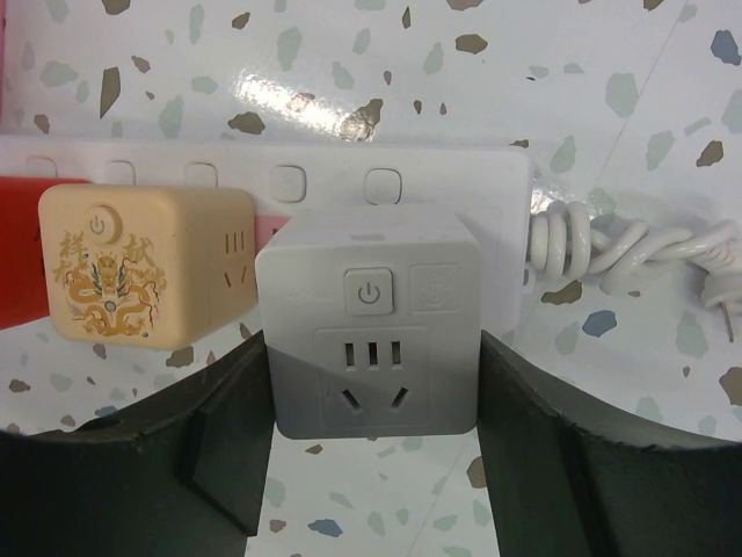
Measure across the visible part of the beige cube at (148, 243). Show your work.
Real span: about 5.4 cm
Edges: (148, 187), (148, 347)
Apparent span = 347 - 187 = 160 px
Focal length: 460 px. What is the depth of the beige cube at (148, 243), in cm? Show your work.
Depth = focal length * real span / apparent span = 460 * 5.4 / 160 = 15.5 cm
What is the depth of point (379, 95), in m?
0.21
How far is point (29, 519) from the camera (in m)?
0.05
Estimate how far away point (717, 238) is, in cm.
17.7
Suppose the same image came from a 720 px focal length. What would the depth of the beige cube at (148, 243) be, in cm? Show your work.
Depth = focal length * real span / apparent span = 720 * 5.4 / 160 = 24.3 cm
